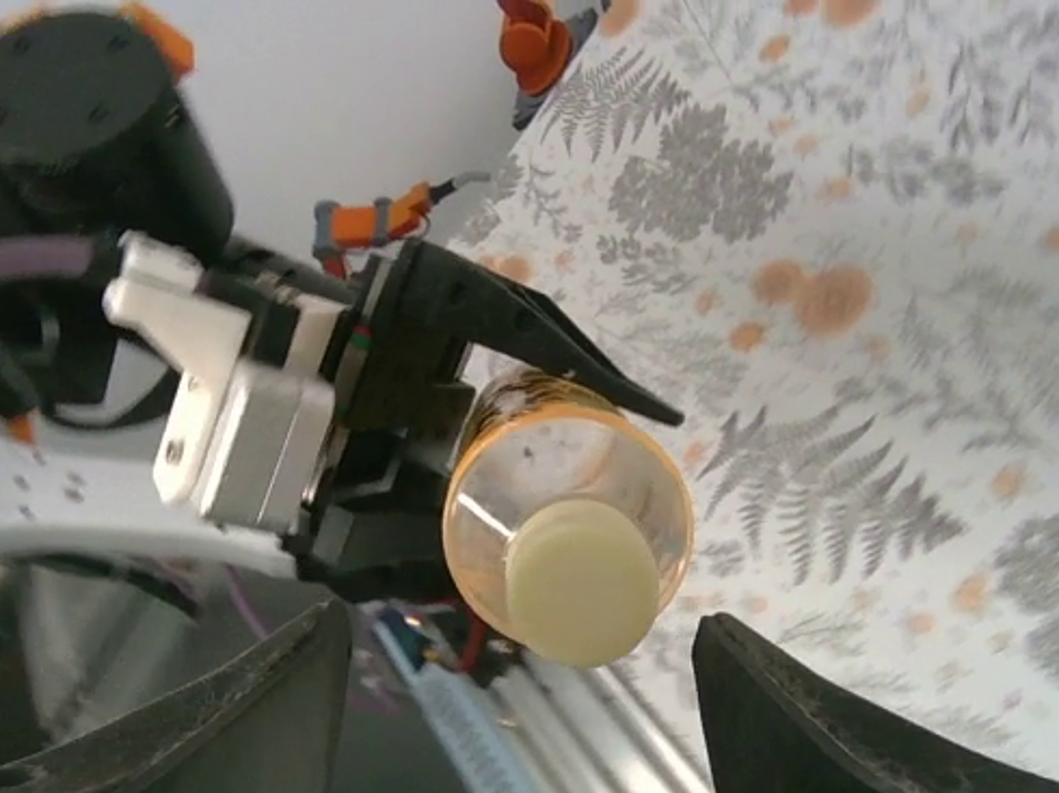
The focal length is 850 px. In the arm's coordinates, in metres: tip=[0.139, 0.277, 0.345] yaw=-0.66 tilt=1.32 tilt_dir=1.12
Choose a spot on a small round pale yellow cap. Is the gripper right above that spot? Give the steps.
Small round pale yellow cap: pixel (580, 584)
Going straight down, the gripper lands at: (584, 644)
Error right in the picture: about 0.002 m
Error up in the picture: about 0.010 m
Picture right, in the arm's axes = (cos(yaw), sin(yaw)) = (cos(-0.66), sin(-0.66)) = (0.790, -0.613)
Picture up, in the arm's axes = (-sin(yaw), cos(yaw)) = (0.613, 0.790)
Move = error right * picture right + error up * picture up = 0.002 * (0.790, -0.613) + 0.010 * (0.613, 0.790) = (0.008, 0.007) m
Goal = tip + move = (0.139, 0.277) + (0.008, 0.007) = (0.147, 0.284) m
Distance to move = sqrt(0.008^2 + 0.007^2) = 0.011 m
Lined up (within 0.02 m)? 0.011 < 0.02, so yes
